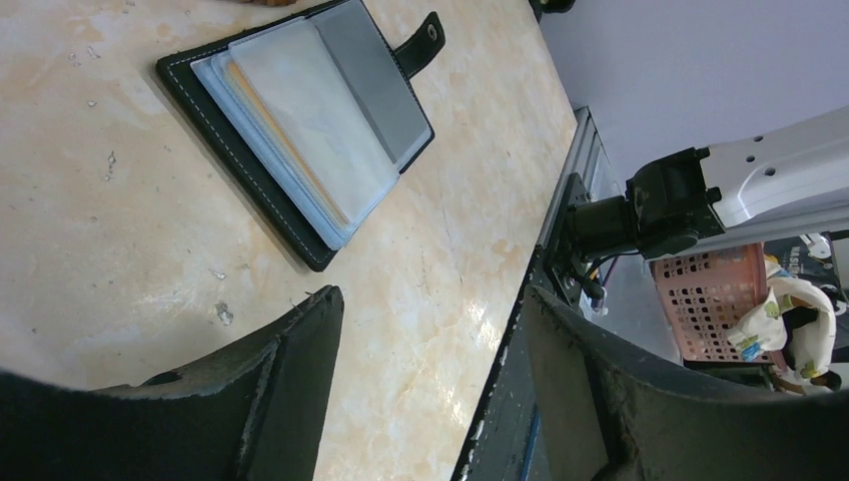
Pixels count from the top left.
Lateral offset direction of the card holder at (207, 119) relative to the TCP: left or right? -> left
